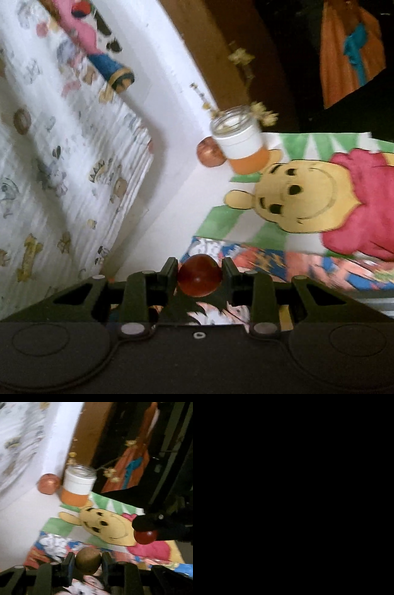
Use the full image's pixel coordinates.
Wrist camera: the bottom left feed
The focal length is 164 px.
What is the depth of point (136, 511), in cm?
53.9
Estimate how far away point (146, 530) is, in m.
0.171
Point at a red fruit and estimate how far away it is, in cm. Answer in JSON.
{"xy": [145, 536], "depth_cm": 17.7}
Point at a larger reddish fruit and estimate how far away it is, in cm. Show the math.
Position in the image: (48, 484)
Endpoints: (46, 494), (51, 473)
Size in the image = √((51 - 46)² + (494 - 473)²) = 22 px
Real size ≈ 6.4 cm
Depth = focal length × real size / size in the image = 164 × 6.4 / 22 = 47.7 cm
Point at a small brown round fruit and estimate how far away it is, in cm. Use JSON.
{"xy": [88, 560], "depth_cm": 13.0}
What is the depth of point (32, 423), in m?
0.264
